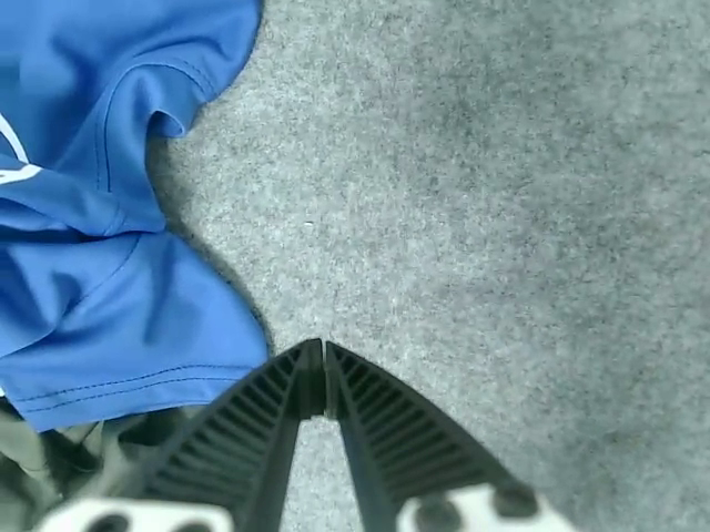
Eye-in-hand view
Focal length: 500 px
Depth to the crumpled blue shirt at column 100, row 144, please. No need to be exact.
211 mm
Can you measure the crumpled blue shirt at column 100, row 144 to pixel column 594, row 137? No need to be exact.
212 mm
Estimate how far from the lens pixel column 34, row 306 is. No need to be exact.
187 mm
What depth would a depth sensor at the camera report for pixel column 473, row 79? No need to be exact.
219 mm
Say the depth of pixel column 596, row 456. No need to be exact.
249 mm
